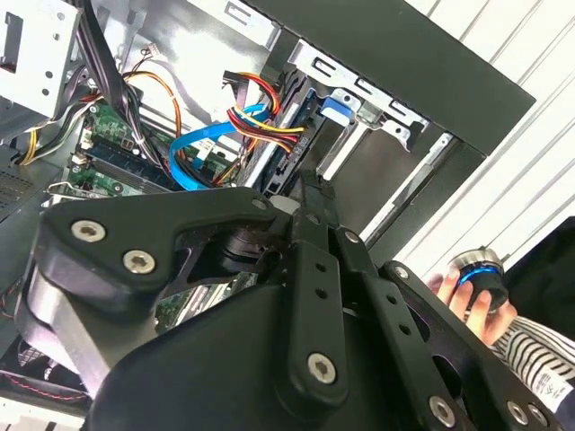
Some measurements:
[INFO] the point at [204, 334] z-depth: 6.6 centimeters
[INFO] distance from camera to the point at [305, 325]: 6.9 centimeters
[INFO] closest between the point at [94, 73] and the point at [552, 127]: the point at [94, 73]
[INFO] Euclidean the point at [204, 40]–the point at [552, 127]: 36.3 centimeters
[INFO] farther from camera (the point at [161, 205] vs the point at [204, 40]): the point at [204, 40]
